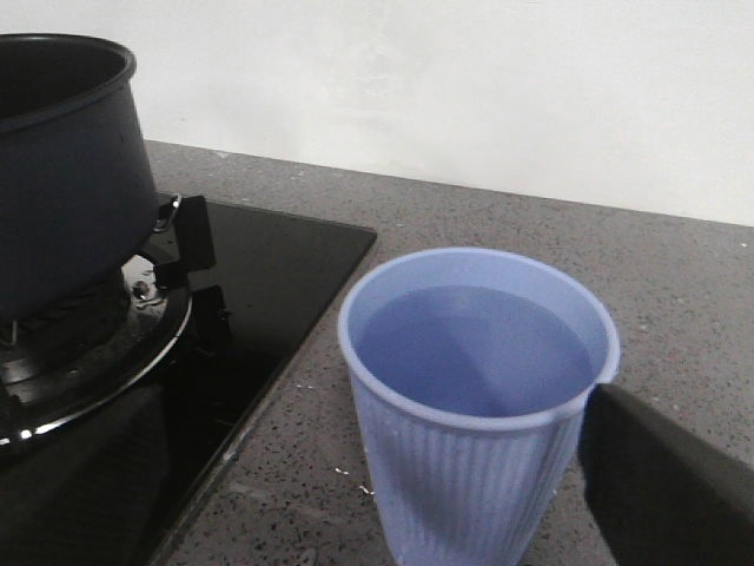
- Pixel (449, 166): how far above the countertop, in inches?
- about 0.7 inches
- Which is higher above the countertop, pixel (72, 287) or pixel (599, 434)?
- pixel (599, 434)
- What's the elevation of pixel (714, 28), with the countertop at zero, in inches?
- about 5.4 inches
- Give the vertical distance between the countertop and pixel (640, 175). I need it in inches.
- about 1.2 inches
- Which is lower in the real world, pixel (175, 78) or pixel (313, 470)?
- pixel (313, 470)
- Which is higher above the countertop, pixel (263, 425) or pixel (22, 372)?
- pixel (22, 372)
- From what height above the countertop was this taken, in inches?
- about 8.7 inches
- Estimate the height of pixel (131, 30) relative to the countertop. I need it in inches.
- about 4.1 inches
